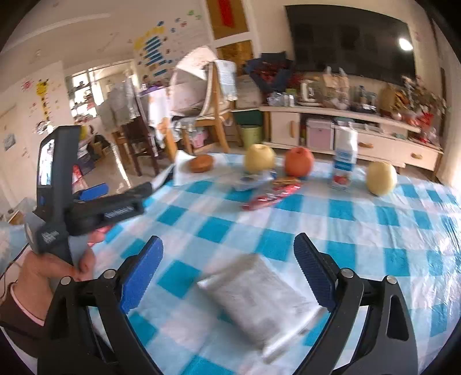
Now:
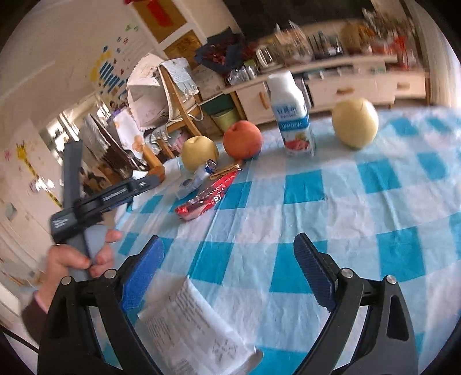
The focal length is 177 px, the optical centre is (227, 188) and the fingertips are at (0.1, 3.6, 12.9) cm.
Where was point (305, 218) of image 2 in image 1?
[343, 228]
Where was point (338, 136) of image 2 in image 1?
[368, 183]
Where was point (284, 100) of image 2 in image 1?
[345, 148]
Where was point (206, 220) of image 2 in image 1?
[267, 213]
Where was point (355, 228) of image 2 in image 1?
[372, 241]
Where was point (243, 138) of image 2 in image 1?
[304, 161]
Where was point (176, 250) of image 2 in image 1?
[238, 231]
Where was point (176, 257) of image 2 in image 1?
[238, 237]
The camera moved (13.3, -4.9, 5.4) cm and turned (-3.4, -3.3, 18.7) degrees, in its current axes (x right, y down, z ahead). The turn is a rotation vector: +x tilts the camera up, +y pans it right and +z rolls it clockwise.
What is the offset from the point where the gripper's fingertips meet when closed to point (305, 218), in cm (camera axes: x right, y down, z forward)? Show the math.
Same point in image 1: (343, 228)
Lens distortion: too large to triangulate
Depth ≈ 18.9 cm
Right of the camera ≈ 9.1 cm
Down from the camera ≈ 3.4 cm
Offset = (right, down, depth) − fingertips = (9.1, 3.4, 18.9) − (0.1, 3.6, 12.9) = (9.0, -0.2, 6.0) cm
Would closing now pinch that exact spot? no
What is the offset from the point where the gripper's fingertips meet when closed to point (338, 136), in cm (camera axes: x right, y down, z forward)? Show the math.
Same point in image 1: (368, 183)
Lens distortion: too large to triangulate
Depth ≈ 22.9 cm
Right of the camera ≈ 17.4 cm
Down from the camera ≈ -8.2 cm
Offset = (right, down, depth) − fingertips = (17.4, -8.2, 22.9) − (0.1, 3.6, 12.9) = (17.3, -11.8, 10.0) cm
Would closing now pinch that exact spot? no
